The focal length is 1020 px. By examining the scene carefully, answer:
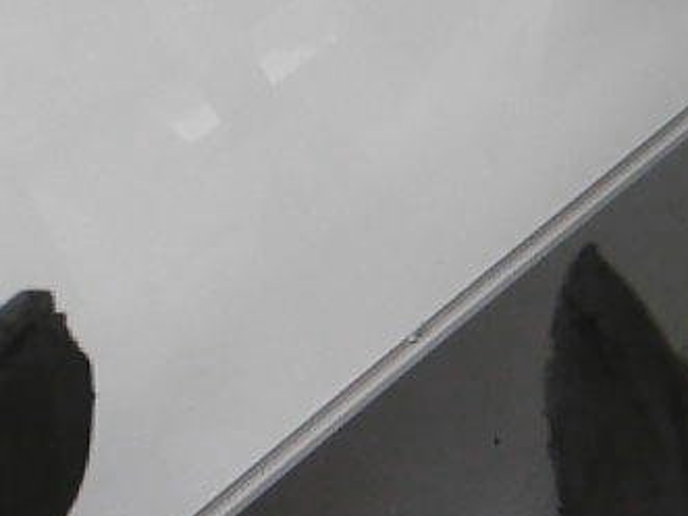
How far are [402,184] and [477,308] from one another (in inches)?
3.72

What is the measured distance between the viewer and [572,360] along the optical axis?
0.367 ft

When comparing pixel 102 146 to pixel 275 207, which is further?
pixel 275 207

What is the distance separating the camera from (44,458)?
0.108m

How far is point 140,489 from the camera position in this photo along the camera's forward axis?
16.78 inches

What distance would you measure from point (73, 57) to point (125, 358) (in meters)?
0.125

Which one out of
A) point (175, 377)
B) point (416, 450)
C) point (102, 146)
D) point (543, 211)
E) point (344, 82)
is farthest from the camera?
point (416, 450)

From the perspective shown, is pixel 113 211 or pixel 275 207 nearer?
pixel 113 211

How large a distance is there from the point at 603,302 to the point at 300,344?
33.3 cm

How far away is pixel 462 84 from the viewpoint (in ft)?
1.334

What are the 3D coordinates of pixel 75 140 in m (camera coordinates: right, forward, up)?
(-0.086, 0.324, 0.038)

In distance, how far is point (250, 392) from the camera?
1.420 ft

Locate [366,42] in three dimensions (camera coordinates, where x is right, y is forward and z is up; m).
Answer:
(0.009, 0.368, 0.079)

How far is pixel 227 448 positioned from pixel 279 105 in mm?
159

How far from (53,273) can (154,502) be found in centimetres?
13.2

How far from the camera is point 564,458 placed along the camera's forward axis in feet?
0.381

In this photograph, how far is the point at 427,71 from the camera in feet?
1.288

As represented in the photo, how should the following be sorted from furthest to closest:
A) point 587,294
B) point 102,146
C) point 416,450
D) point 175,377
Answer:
point 416,450, point 175,377, point 102,146, point 587,294

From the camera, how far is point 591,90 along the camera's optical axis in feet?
1.488

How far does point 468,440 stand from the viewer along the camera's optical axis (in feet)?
3.879

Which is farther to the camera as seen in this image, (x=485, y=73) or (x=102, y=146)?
(x=485, y=73)

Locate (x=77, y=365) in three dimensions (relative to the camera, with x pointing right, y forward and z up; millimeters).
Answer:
(-30, 115, -12)

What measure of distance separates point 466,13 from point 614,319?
0.990 ft
